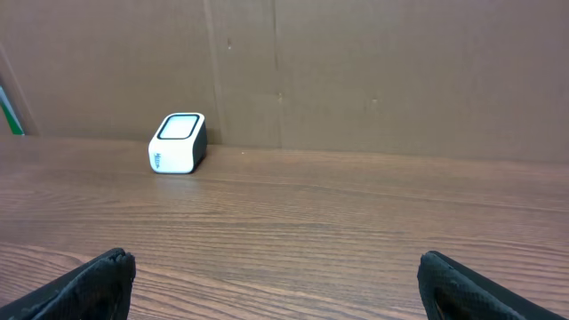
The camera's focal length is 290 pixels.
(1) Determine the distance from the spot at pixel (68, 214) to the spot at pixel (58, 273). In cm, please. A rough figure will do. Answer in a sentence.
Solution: It comes to 14 cm.
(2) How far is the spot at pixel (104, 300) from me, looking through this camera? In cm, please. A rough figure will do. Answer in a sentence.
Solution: It's 8 cm away.
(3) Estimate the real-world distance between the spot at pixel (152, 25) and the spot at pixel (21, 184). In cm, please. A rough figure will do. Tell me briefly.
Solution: 41 cm or so.
